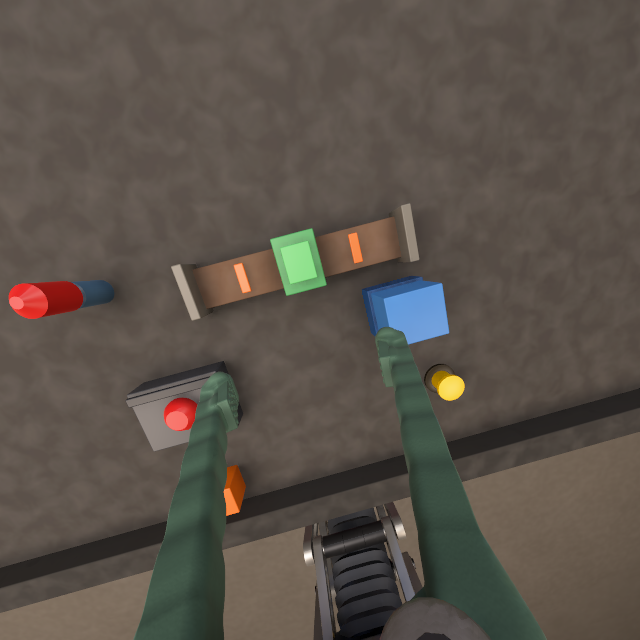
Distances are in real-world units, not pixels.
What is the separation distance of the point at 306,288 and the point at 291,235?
0.267 feet

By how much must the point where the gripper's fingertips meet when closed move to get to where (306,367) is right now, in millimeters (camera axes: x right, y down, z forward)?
(-18, 64, 330)

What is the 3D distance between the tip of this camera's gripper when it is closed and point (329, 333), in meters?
0.32

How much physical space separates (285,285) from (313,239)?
8.1 centimetres

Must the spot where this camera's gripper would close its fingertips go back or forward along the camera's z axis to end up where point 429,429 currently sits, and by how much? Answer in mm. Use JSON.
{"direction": "back", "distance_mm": 93}

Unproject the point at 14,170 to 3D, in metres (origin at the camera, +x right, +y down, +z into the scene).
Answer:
(-0.482, -0.236, 0.395)

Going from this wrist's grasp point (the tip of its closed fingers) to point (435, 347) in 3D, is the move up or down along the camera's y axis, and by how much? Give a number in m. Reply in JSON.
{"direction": "down", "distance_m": 0.025}

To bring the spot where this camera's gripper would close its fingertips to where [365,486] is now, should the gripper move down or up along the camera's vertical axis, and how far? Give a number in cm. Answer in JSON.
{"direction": "down", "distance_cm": 30.9}

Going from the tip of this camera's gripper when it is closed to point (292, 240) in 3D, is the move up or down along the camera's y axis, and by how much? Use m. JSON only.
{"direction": "up", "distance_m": 0.149}

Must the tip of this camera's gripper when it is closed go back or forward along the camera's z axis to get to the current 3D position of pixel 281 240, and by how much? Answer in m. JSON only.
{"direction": "forward", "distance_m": 0.202}

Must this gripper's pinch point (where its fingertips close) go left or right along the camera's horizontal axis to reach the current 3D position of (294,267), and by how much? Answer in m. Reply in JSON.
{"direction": "left", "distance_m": 0.029}

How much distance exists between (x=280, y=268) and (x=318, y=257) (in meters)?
0.06

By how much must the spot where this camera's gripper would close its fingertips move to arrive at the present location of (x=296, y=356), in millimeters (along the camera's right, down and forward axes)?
(-37, 41, 324)

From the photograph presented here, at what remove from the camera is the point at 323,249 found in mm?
430

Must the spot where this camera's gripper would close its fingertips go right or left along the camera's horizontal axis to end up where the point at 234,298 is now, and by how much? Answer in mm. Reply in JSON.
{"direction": "left", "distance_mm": 140}

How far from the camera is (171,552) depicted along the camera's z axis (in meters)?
0.06

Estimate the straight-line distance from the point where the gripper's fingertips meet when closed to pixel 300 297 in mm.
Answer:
310

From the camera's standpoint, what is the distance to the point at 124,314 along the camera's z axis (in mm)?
454

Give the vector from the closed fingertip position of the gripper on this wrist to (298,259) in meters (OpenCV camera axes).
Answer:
(-0.023, -0.121, 0.203)

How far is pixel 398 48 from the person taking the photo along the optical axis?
398mm
